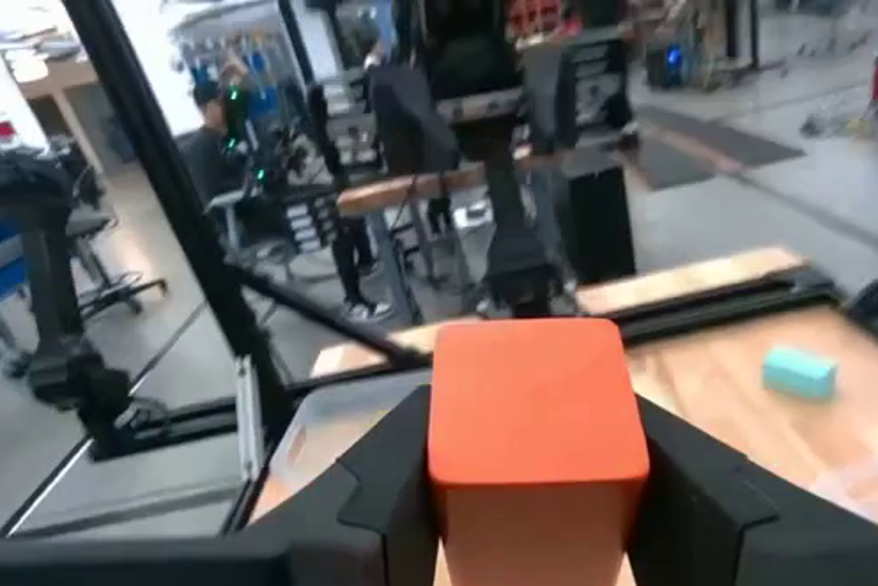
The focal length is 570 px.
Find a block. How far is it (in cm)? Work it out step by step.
Location: (537, 441)
Opposite edges: (429, 475), (648, 475)
Span in the image = 648 - 429 = 219 px
Actual span: about 2.8 cm
Depth = focal length * actual span / span in the image = 570 * 2.8 / 219 = 7.3 cm
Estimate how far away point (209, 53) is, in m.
4.652
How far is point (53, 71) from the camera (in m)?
4.476
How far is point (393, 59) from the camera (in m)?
0.321
